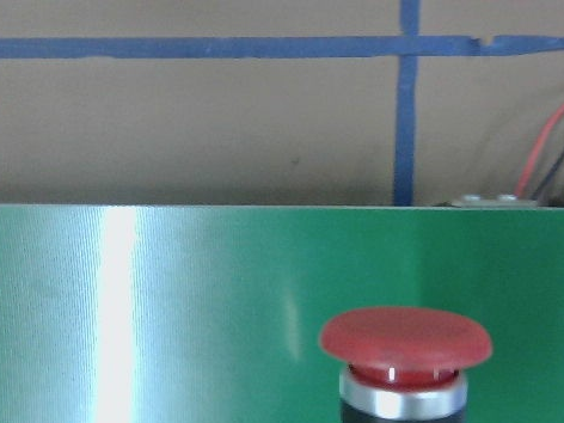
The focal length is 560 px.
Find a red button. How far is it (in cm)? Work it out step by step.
Location: (396, 347)
Opposite edges: (324, 348), (491, 348)
Span in pixels = 491 - 324 = 167 px
True span: about 4.2 cm
Depth = focal length * true span / span in pixels = 560 * 4.2 / 167 = 14.1 cm
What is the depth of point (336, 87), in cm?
28.3
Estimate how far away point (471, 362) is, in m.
0.134
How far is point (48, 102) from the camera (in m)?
0.288
